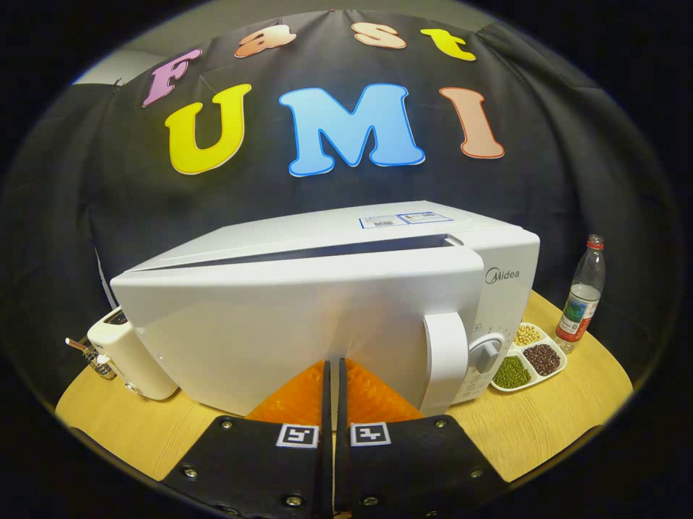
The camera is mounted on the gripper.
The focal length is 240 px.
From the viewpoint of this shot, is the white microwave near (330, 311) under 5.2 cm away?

no

